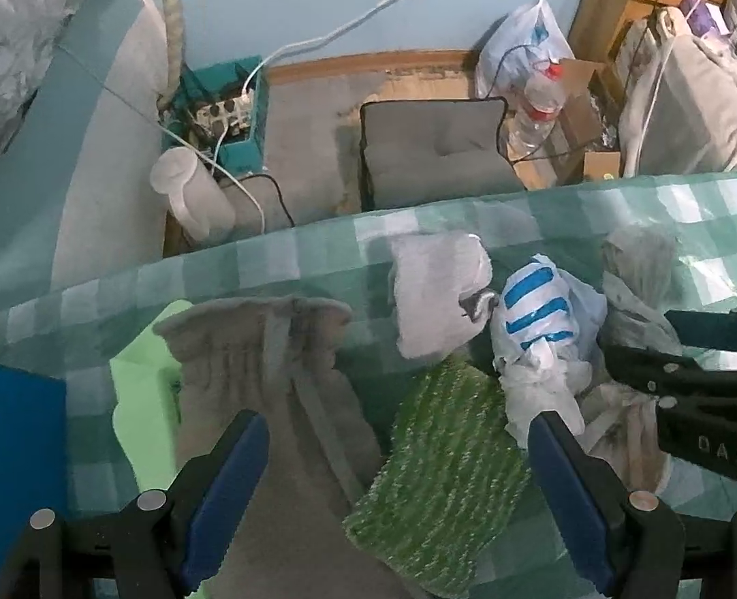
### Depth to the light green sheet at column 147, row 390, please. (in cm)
Its depth is about 20.0 centimeters.

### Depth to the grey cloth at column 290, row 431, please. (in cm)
Its depth is about 15.8 centimeters.

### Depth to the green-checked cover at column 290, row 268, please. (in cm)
Its depth is about 22.8 centimeters.

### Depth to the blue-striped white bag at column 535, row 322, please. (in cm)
Its depth is about 16.7 centimeters.

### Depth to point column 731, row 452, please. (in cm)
Its depth is about 7.9 centimeters.

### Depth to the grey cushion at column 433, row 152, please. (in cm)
Its depth is about 76.9 centimeters.

